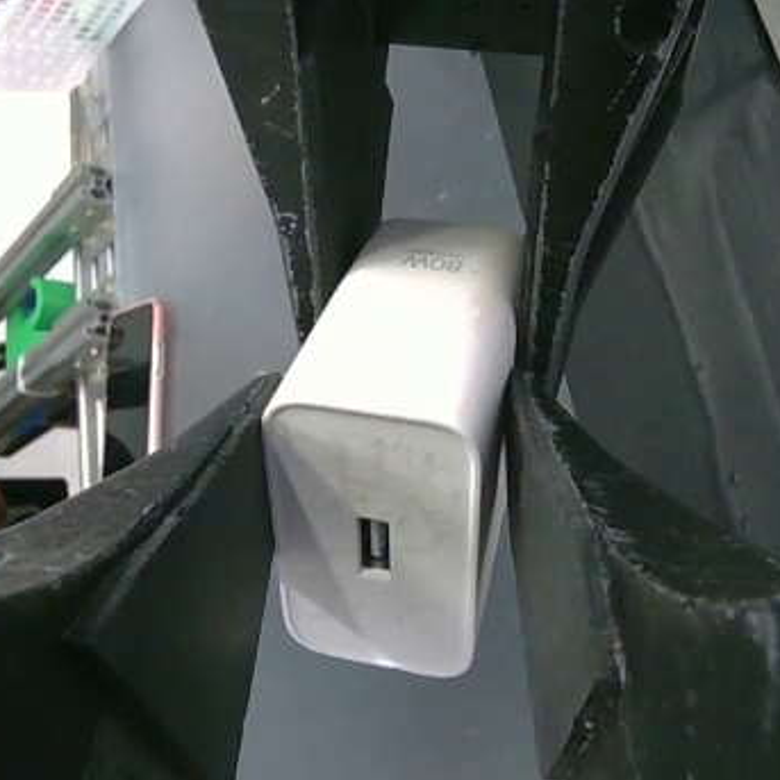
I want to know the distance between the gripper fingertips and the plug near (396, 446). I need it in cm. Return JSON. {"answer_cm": 2.9}
